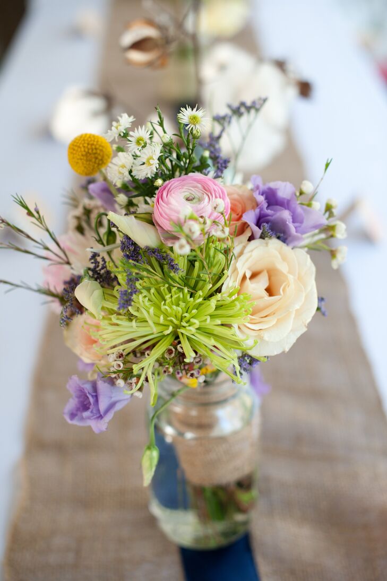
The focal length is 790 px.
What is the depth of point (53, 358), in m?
0.845
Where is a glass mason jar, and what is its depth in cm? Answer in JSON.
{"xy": [205, 463], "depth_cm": 63.0}
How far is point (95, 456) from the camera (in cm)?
75.2
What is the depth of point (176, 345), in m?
0.522
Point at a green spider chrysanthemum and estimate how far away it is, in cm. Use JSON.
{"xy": [177, 317], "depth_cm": 50.4}
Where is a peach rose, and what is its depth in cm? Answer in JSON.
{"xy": [275, 293], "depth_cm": 53.4}
